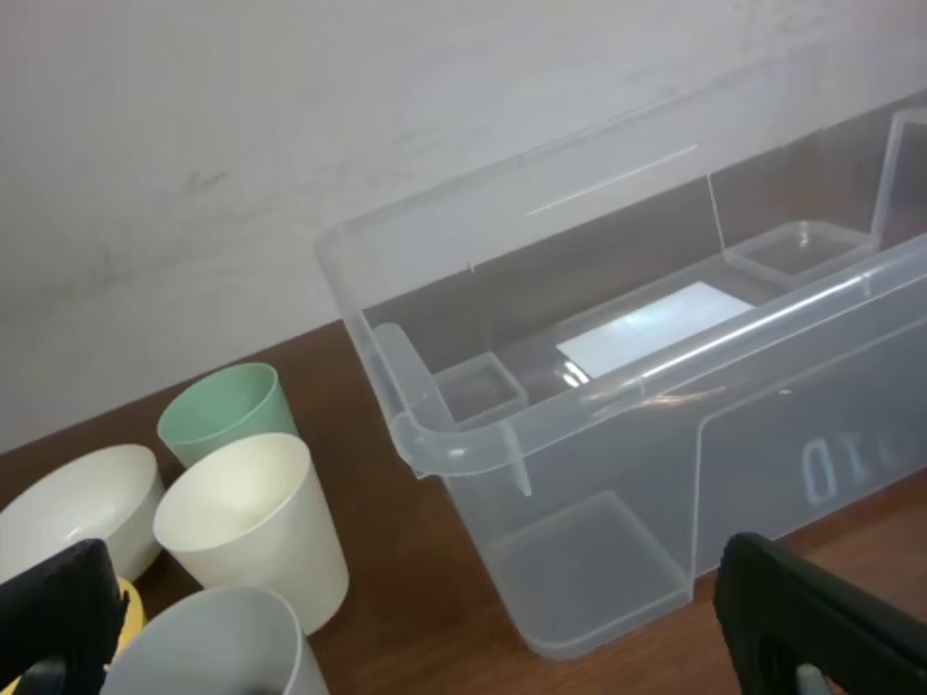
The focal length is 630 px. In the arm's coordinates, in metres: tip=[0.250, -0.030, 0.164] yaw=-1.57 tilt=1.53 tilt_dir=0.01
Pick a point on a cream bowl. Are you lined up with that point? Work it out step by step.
Cream bowl: pixel (95, 500)
Spot straight below the gripper: below the image
Error right in the image ≈ -0.290 m
Error up in the image ≈ 0.268 m
Image right, in the arm's axes = (cos(yaw), sin(yaw)) = (cos(-1.57), sin(-1.57)) = (0.001, -1.000)
Image up, in the arm's axes = (-sin(yaw), cos(yaw)) = (1.000, 0.001)
Move = error right × image right + error up × image up = -0.290 × (0.001, -1.000) + 0.268 × (1.000, 0.001) = (0.268, 0.290) m
New position = tip + move = (0.250, -0.030) + (0.268, 0.290) = (0.518, 0.260) m
Distance to move = √(0.268² + 0.290²) = 0.395 m
Lined up (within 0.02 m)? 0.395 ≥ 0.02, so no
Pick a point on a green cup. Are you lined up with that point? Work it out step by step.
Green cup: pixel (194, 421)
Spot straight below the gripper: below the image
Error right in the image ≈ -0.183 m
Error up in the image ≈ 0.256 m
Image right, in the arm's axes = (cos(yaw), sin(yaw)) = (cos(-1.57), sin(-1.57)) = (0.001, -1.000)
Image up, in the arm's axes = (-sin(yaw), cos(yaw)) = (1.000, 0.001)
Move = error right × image right + error up × image up = -0.183 × (0.001, -1.000) + 0.256 × (1.000, 0.001) = (0.256, 0.183) m
New position = tip + move = (0.250, -0.030) + (0.256, 0.183) = (0.506, 0.153) m
Distance to move = √(0.256² + 0.183²) = 0.315 m
Lined up (within 0.02 m)? 0.315 ≥ 0.02, so no
